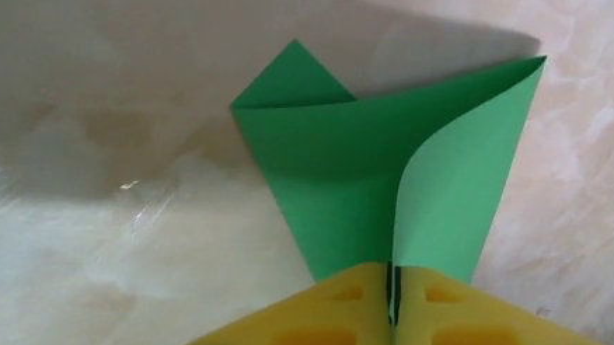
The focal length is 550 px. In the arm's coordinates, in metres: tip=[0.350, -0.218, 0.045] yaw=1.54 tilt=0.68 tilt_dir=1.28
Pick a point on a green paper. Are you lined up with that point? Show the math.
Green paper: pixel (389, 178)
Going straight down, the gripper lands at: (312, 200)
Offset right in the image ≈ 0.017 m
Offset up in the image ≈ -0.001 m
Image right, in the arm's axes = (cos(yaw), sin(yaw)) = (cos(1.54), sin(1.54)) = (0.031, 1.000)
Image up, in the arm's axes = (-sin(yaw), cos(yaw)) = (-1.000, 0.031)
Move = offset right * image right + offset up * image up = 0.017 * (0.031, 1.000) + (-0.001) * (-1.000, 0.031) = (0.002, 0.017) m
New position = tip + move = (0.350, -0.218) + (0.002, 0.017) = (0.352, -0.201) m
Distance to move = sqrt(0.002^2 + 0.017^2) = 0.017 m
Lined up (within 0.02 m)? 0.017 < 0.02, so yes
